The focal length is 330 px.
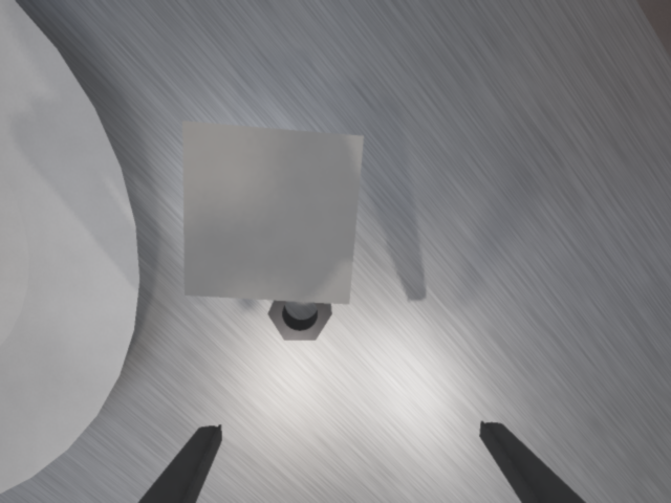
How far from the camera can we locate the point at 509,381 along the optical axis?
0.178m

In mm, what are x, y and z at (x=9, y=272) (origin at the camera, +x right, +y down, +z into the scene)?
(-149, 10, 151)

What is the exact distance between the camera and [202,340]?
166 mm

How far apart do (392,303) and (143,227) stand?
12.5 centimetres

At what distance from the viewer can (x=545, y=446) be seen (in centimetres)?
18.6

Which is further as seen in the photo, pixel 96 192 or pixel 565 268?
pixel 565 268

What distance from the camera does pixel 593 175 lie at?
0.522ft

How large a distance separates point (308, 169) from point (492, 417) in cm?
17.0

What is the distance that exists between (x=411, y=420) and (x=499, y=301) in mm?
80

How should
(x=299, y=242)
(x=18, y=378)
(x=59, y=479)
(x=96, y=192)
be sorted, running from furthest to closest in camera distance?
(x=59, y=479), (x=18, y=378), (x=96, y=192), (x=299, y=242)

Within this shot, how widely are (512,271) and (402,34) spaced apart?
123 mm

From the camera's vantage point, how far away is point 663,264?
16.9 cm

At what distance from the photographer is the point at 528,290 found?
0.169 meters

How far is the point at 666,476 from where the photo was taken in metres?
0.194

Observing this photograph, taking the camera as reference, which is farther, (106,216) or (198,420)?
(198,420)

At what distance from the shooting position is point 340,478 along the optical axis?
18.4 cm

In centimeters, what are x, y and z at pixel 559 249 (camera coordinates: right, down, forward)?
(11.2, -0.1, 16.5)
